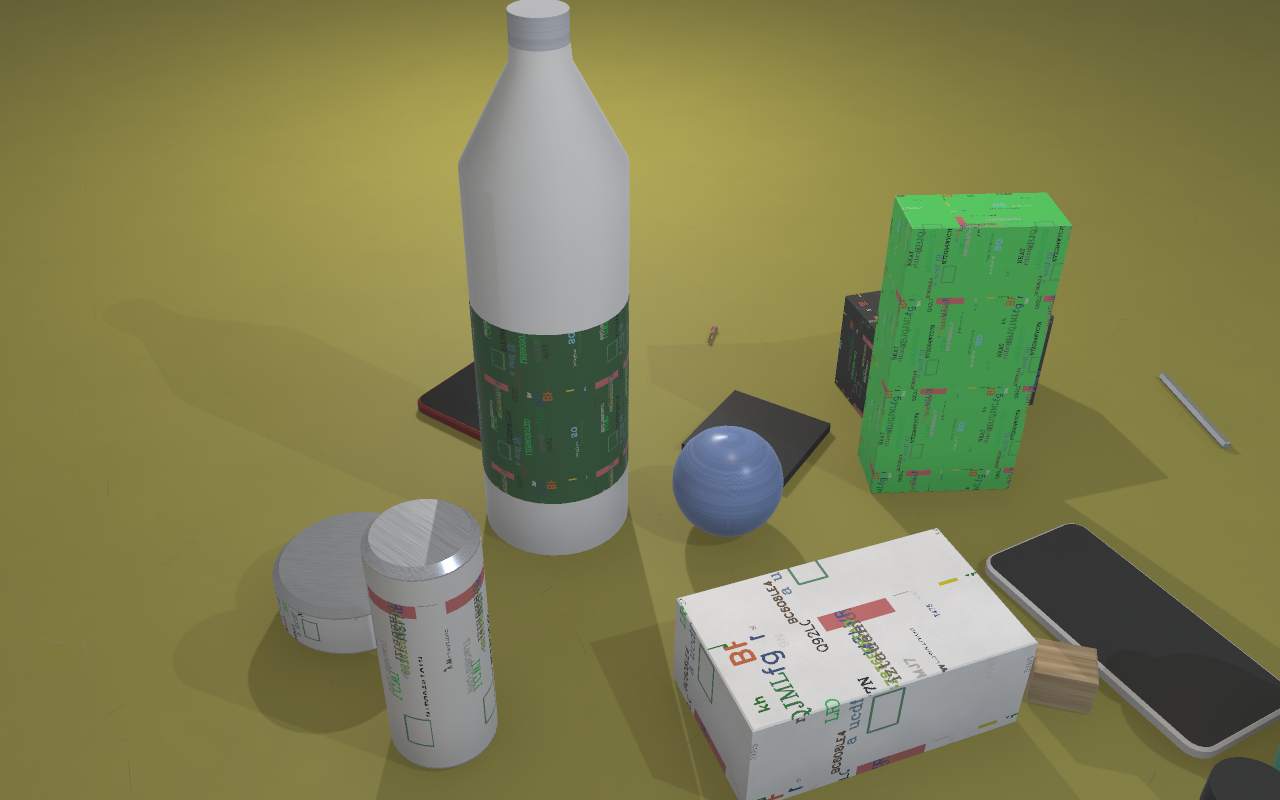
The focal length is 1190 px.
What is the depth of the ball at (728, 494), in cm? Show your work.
Real span ~ 6.4 cm
Opposite edges: (728, 426), (728, 536)
Span in pixels = 536 - 426 = 110 px
Distance = focal length * real span / span in pixels = 1190 * 6.4 / 110 = 69.2 cm
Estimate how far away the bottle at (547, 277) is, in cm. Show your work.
Real span ~ 8.5 cm
Opposite edges: (467, 277), (628, 277)
Span in pixels = 628 - 467 = 161 px
Distance = focal length * real span / span in pixels = 1190 * 8.5 / 161 = 62.8 cm
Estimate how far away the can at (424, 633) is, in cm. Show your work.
Real span ~ 5.1 cm
Opposite edges: (375, 640), (488, 626)
Span in pixels = sqrt((488 - 375)**2 + (640 - 626)**2) = 114 px
Distance = focal length * real span / span in pixels = 1190 * 5.1 / 114 = 53.2 cm
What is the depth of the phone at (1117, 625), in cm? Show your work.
Real span ~ 15.9 cm
Opposite edges: (1015, 545), (1254, 733)
Span in pixels = sqrt((1254 - 1015)**2 + (733 - 545)**2) = 304 px
Distance = focal length * real span / span in pixels = 1190 * 15.9 / 304 = 62.2 cm
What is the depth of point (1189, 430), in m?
0.82
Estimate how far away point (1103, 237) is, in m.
1.05
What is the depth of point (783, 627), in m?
0.58
